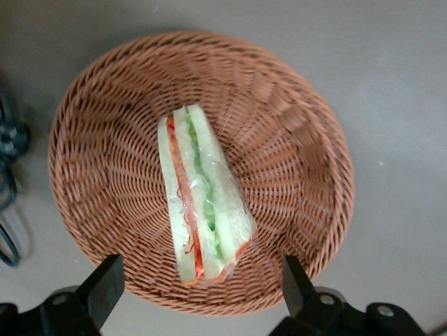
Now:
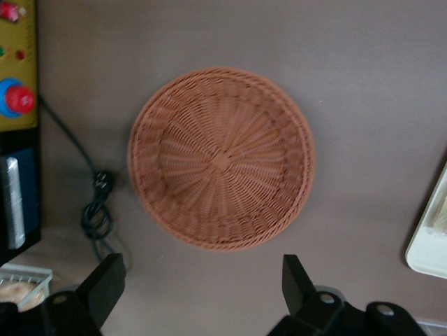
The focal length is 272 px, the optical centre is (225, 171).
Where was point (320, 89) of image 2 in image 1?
[390, 147]
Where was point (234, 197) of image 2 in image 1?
hidden
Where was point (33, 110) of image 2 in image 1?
out of view
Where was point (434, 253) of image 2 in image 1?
out of view
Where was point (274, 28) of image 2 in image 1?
[375, 17]
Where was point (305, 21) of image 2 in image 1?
[432, 29]
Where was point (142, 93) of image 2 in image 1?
[115, 26]
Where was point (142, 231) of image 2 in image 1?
[57, 221]
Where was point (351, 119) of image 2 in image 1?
[407, 204]
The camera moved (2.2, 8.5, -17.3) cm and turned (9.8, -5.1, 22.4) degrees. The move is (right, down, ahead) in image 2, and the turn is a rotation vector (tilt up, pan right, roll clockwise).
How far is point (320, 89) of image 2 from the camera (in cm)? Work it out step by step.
In image 1: (390, 147)
Lens distortion: small
Without the rotation = (390, 147) rotated by (-9.8, 5.1, -22.4) degrees = (407, 124)
Disparity in x = 407 - 320 = 87 px
Pixels from centre = 407 - 225 = 182 px
Depth = (focal length * move right - pixels from centre * move ahead) / disparity = (272 * 2.2 - 182 * (-17.3)) / 87 = (598.4 - (-3148.6)) / 87 = 3747 / 87 = 43.1 cm
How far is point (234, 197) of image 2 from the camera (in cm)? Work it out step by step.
In image 1: hidden, so can't triangulate
Estimated depth ≈ 47.8 cm
